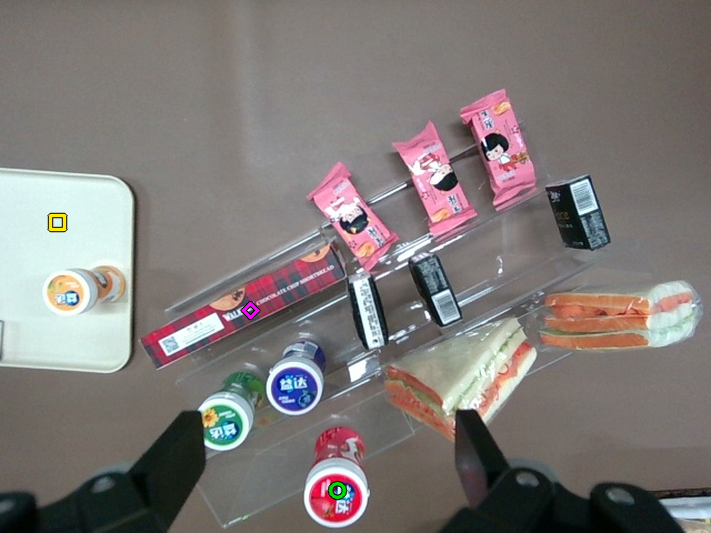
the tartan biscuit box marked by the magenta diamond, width Approx. 0.042 m
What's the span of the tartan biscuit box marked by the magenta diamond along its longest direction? Approx. 0.235 m
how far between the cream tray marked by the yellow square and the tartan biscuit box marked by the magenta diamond Approx. 0.317 m
